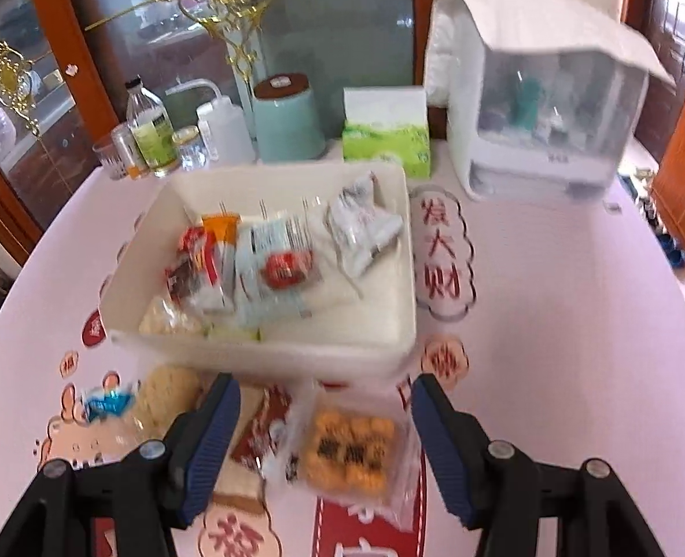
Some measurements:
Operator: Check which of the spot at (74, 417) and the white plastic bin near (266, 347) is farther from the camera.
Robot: spot at (74, 417)
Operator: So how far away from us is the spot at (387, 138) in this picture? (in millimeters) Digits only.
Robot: 478
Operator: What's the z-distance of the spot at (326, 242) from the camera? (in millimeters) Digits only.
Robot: 406
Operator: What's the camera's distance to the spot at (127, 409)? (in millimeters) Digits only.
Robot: 284
